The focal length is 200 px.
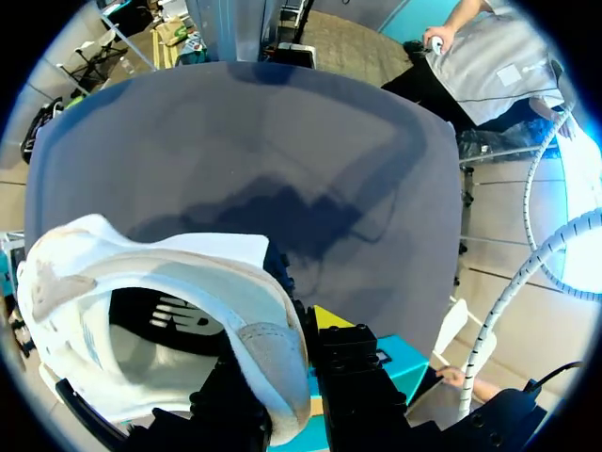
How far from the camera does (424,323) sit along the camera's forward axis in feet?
1.518

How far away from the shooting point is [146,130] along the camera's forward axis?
11.36 inches

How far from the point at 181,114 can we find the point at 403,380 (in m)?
0.819

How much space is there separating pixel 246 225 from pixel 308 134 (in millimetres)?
214

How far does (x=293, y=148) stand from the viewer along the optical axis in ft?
1.173

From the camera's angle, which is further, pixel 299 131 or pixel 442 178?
pixel 442 178

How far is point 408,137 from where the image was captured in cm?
41.4

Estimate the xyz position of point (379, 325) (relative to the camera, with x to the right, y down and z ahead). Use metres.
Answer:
(0.197, 0.232, 0.423)

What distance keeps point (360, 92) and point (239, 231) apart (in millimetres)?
423

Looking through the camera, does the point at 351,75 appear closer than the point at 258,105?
No

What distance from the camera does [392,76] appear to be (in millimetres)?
1232

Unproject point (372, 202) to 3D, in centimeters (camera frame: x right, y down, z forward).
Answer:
(15.5, -5.9, 39.8)

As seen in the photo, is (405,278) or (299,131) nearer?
(299,131)

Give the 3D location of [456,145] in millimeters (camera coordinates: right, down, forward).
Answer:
(525, -285, 464)

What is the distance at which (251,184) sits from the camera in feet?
1.136

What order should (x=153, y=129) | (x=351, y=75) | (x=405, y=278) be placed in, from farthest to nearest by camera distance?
(x=351, y=75)
(x=405, y=278)
(x=153, y=129)

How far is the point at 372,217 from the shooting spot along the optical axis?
1.313 feet

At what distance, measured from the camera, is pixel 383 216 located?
0.405m

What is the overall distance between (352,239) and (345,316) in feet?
0.561

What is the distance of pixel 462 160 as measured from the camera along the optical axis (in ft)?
3.853

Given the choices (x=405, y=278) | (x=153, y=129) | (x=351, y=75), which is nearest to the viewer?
(x=153, y=129)

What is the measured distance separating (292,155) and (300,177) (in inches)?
1.78

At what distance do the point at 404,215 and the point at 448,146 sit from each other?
0.317m
